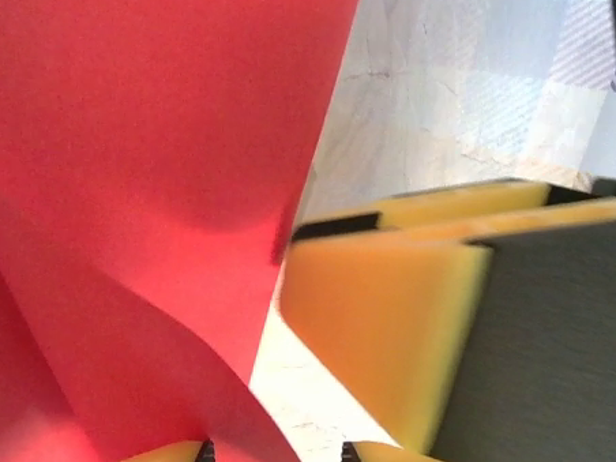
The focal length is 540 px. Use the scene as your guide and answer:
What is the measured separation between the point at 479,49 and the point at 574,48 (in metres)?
0.182

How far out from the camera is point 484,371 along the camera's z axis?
0.080 m

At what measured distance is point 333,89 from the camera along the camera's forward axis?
132mm

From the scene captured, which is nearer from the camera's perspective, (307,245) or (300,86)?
(307,245)

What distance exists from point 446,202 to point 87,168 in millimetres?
81

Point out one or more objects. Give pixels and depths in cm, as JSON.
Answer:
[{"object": "paper", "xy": [91, 139], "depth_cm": 8.2}]

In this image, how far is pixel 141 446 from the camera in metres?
0.098

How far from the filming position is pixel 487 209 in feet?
0.416

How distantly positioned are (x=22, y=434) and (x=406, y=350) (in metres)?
0.065

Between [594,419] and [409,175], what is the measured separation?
123mm

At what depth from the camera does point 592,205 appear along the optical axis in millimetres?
95

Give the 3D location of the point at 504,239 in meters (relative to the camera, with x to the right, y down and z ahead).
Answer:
(0.028, 0.001, 0.079)

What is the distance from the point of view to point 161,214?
0.098 metres

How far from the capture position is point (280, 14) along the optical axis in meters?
0.109

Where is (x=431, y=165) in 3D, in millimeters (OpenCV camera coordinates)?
(46, -24, 207)

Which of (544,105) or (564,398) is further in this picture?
(544,105)

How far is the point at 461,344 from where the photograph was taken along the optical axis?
7.9cm
